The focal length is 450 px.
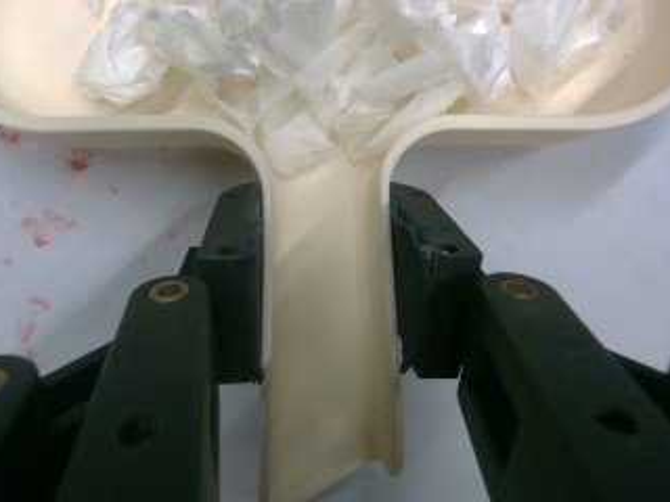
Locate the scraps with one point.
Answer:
(356, 57)

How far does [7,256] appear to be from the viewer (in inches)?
4.08

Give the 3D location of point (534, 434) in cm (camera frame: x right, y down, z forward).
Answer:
(2.4, 2.2, 5.6)

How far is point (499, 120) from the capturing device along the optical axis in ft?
0.30

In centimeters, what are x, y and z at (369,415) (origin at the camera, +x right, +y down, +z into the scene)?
(0.7, 3.3, 9.2)

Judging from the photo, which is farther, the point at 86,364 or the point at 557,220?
the point at 557,220

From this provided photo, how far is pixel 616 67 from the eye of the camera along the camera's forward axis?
0.358ft

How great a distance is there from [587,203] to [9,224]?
0.15 metres

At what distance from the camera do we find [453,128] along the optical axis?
0.303ft

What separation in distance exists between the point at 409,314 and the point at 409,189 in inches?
1.11

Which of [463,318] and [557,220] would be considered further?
[557,220]

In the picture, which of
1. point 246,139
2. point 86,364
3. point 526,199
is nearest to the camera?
point 86,364

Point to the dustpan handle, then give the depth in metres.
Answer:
(329, 346), 0.093 metres

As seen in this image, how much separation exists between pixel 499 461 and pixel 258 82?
0.271ft

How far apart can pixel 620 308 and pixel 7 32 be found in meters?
0.16

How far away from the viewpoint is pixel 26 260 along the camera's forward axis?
10.4cm

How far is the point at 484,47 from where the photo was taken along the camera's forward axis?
100mm

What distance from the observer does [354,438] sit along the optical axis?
9.1cm

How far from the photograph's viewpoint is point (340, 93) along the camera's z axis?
0.319 feet
